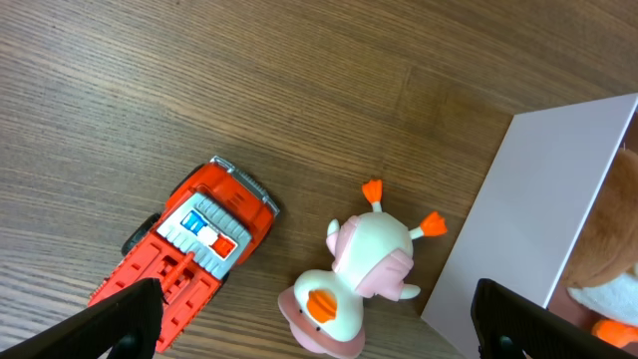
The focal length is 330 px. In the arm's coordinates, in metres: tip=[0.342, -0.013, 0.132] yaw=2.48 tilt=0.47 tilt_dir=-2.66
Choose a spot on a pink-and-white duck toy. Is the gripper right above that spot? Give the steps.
Pink-and-white duck toy: pixel (371, 242)
Spot straight below the gripper: (276, 220)
Offset right in the picture ≈ 0.057 m
Offset up in the picture ≈ -0.009 m
Picture right, in the arm's axes = (cos(yaw), sin(yaw)) = (cos(2.48), sin(2.48)) = (-0.789, 0.614)
Picture up, in the arm's axes = (-sin(yaw), cos(yaw)) = (-0.614, -0.789)
Move = offset right * picture right + offset up * picture up = 0.057 * (-0.789, 0.614) + (-0.009) * (-0.614, -0.789) = (-0.039, 0.042) m
New position = tip + move = (0.342, -0.013) + (-0.039, 0.042) = (0.303, 0.029) m
Distance to move = sqrt((-0.039)^2 + 0.042^2) = 0.057 m
Lined up (within 0.02 m)? 0.057 >= 0.02, so no
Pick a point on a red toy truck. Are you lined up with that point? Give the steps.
Red toy truck: pixel (193, 239)
Spot straight below the gripper: (276, 220)
Offset right in the picture ≈ -0.046 m
Offset up in the picture ≈ 0.002 m
Picture right, in the arm's axes = (cos(yaw), sin(yaw)) = (cos(2.48), sin(2.48)) = (-0.789, 0.614)
Picture up, in the arm's axes = (-sin(yaw), cos(yaw)) = (-0.614, -0.789)
Move = offset right * picture right + offset up * picture up = -0.046 * (-0.789, 0.614) + 0.002 * (-0.614, -0.789) = (0.035, -0.030) m
New position = tip + move = (0.342, -0.013) + (0.035, -0.030) = (0.377, -0.043) m
Distance to move = sqrt(0.035^2 + (-0.030)^2) = 0.046 m
Lined up (within 0.02 m)? 0.046 >= 0.02, so no
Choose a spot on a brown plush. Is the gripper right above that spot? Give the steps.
Brown plush: pixel (603, 257)
Spot straight below the gripper: (276, 220)
Offset right in the picture ≈ 0.193 m
Offset up in the picture ≈ -0.015 m
Picture right, in the arm's axes = (cos(yaw), sin(yaw)) = (cos(2.48), sin(2.48)) = (-0.789, 0.614)
Picture up, in the arm's axes = (-sin(yaw), cos(yaw)) = (-0.614, -0.789)
Move = offset right * picture right + offset up * picture up = 0.193 * (-0.789, 0.614) + (-0.015) * (-0.614, -0.789) = (-0.143, 0.130) m
New position = tip + move = (0.342, -0.013) + (-0.143, 0.130) = (0.199, 0.117) m
Distance to move = sqrt((-0.143)^2 + 0.130^2) = 0.193 m
Lined up (within 0.02 m)? 0.193 >= 0.02, so no
